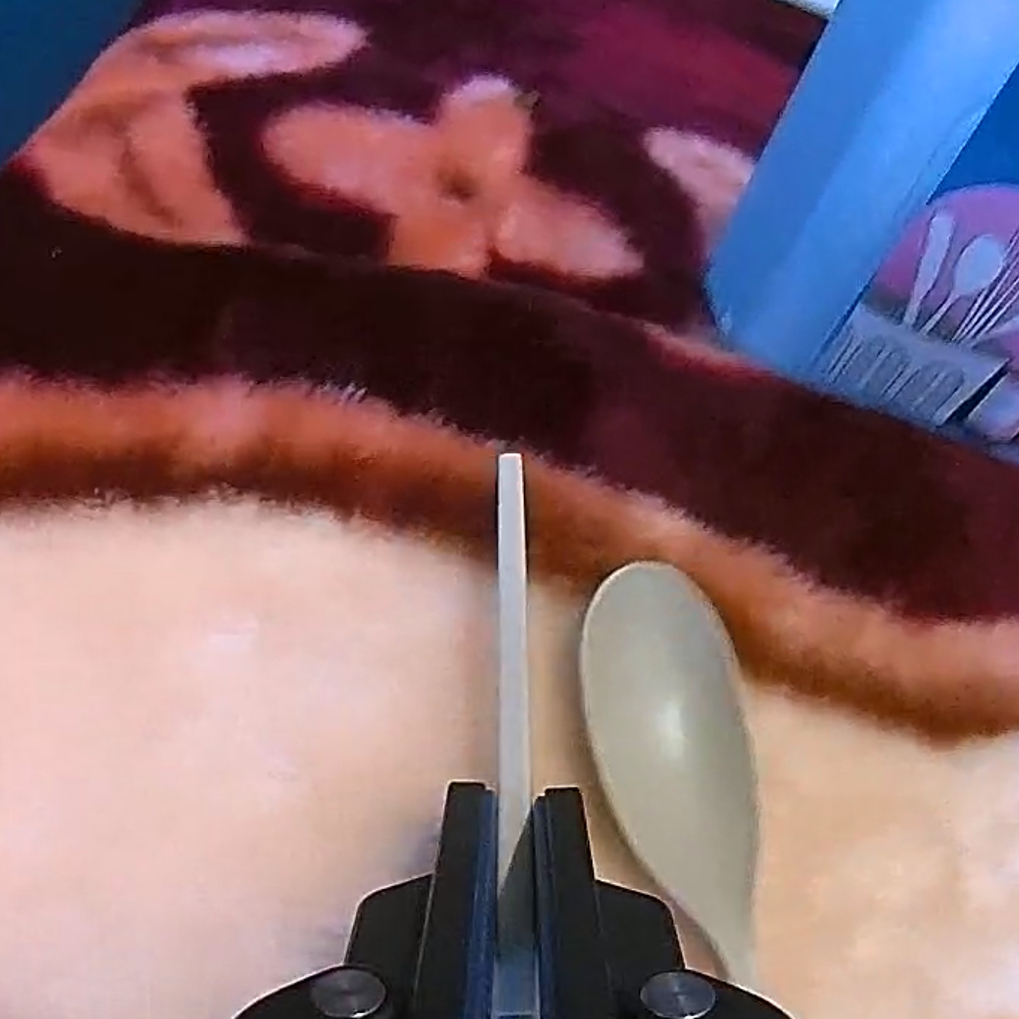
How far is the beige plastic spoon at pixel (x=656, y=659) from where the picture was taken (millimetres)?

The beige plastic spoon at pixel (x=656, y=659) sits about 146 mm away.

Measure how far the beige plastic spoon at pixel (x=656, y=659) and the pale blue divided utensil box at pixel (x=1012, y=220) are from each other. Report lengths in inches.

About 4.8 in.

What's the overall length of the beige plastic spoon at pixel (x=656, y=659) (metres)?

Roughly 0.059 m.

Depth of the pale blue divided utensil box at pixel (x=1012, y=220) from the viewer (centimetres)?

Maybe 16.7 cm.

